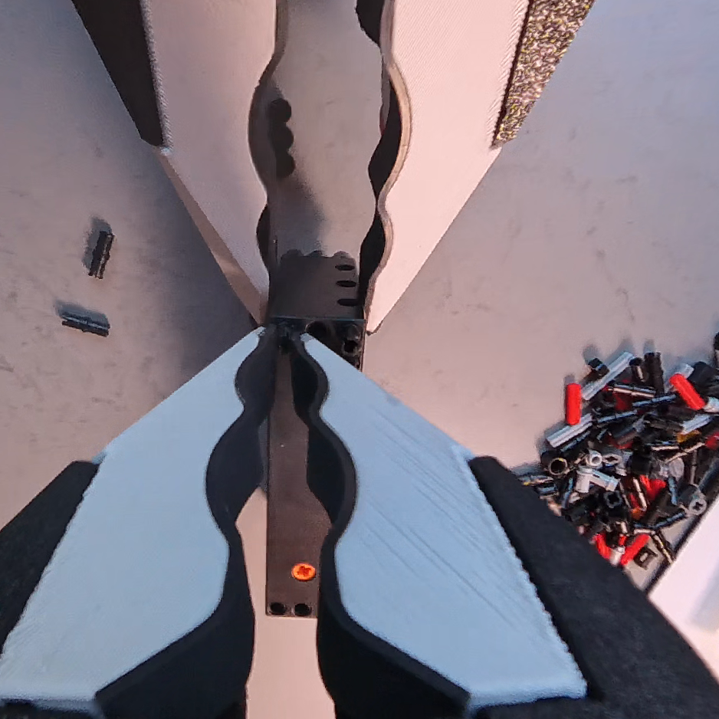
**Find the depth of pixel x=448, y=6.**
Around 11.7 centimeters.

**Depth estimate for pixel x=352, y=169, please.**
Around 21.8 centimeters.

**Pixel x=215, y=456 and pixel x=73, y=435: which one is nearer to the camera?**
Pixel x=215, y=456.

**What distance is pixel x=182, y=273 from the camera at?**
Around 21.6 centimeters.

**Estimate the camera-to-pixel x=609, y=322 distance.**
Around 24.7 centimeters.

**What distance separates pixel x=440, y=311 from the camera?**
Around 23.5 centimeters.

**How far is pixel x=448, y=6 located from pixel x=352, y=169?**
Around 10.2 centimeters.

